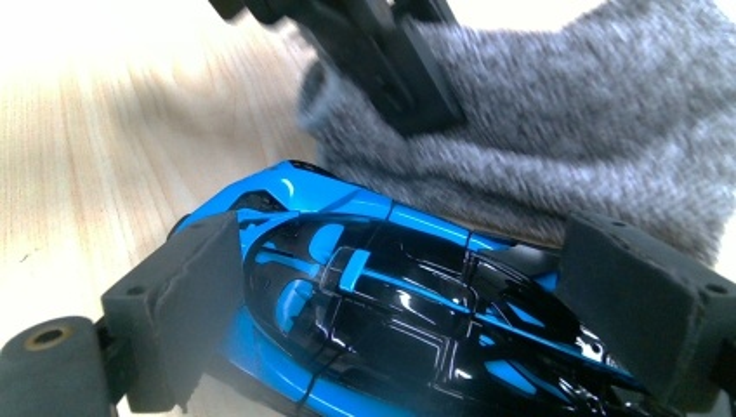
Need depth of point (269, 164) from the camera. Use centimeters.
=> The camera sees point (269, 164) at a depth of 15.4 centimeters.
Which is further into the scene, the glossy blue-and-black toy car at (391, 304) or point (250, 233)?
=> Depth comparison of the glossy blue-and-black toy car at (391, 304) and point (250, 233): the farther is point (250, 233).
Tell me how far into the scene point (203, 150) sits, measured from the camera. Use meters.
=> The estimated depth of point (203, 150) from the camera is 0.158 meters.
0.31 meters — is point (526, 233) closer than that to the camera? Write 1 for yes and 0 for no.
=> 1
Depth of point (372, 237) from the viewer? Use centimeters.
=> Point (372, 237) has a depth from the camera of 10.1 centimeters.
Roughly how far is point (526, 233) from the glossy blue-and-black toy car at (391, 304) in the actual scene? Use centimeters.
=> The glossy blue-and-black toy car at (391, 304) lies at a distance from point (526, 233) of about 6.7 centimeters.
